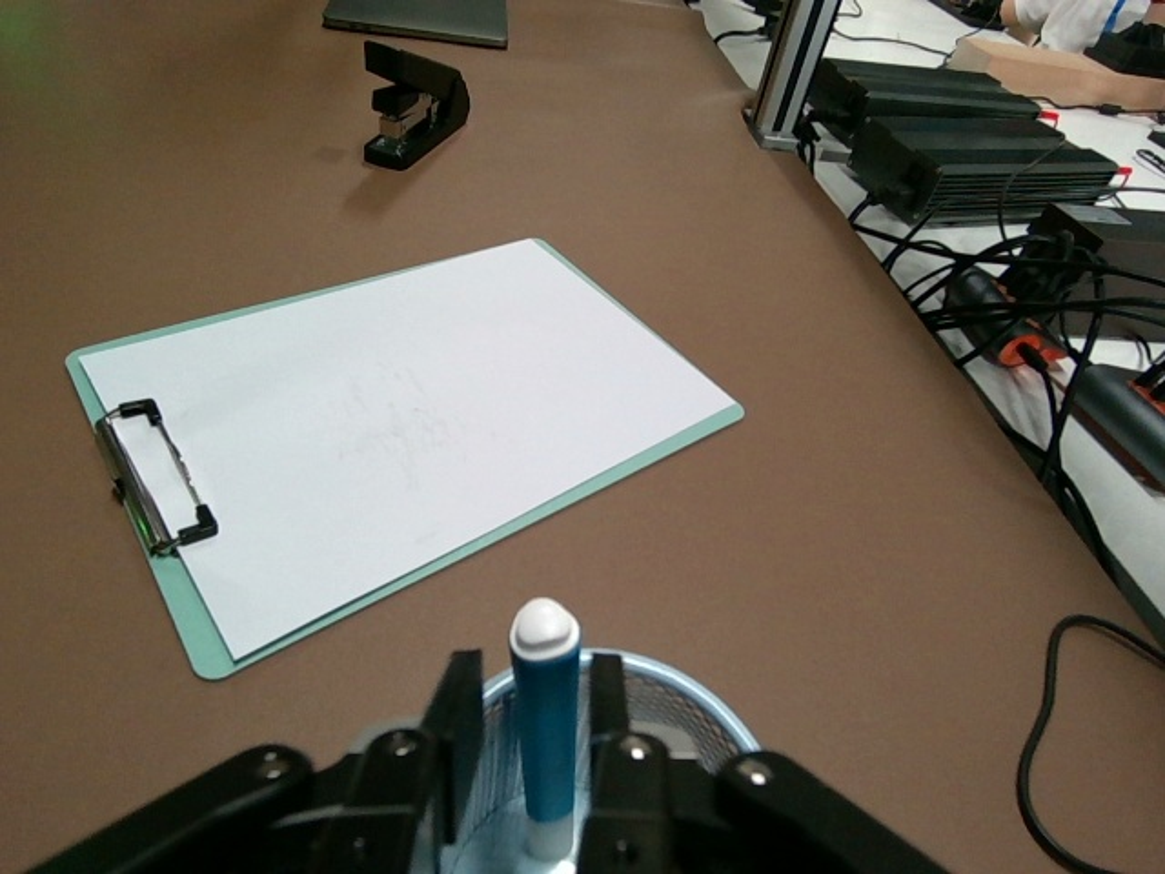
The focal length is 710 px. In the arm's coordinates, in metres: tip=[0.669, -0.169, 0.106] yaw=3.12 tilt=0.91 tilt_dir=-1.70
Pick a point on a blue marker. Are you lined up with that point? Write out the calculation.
Blue marker: pixel (547, 720)
Spot straight below the gripper: (540, 696)
Gap right in the image: about 0.001 m
Gap up in the image: about -0.009 m
Image right, in the arm's axes = (cos(yaw), sin(yaw)) = (cos(3.12), sin(3.12)) = (-1.000, 0.022)
Image up, in the arm's axes = (-sin(yaw), cos(yaw)) = (-0.022, -1.000)
Move = gap right * image right + gap up * image up = 0.001 * (-1.000, 0.022) + (-0.009) * (-0.022, -1.000) = (-0.001, 0.009) m
Target = tip + move = (0.669, -0.169) + (-0.001, 0.009) = (0.668, -0.160) m
Distance to move = sqrt((-0.001)^2 + 0.009^2) = 0.009 m
Lined up (within 0.02 m)? 0.009 < 0.02, so yes
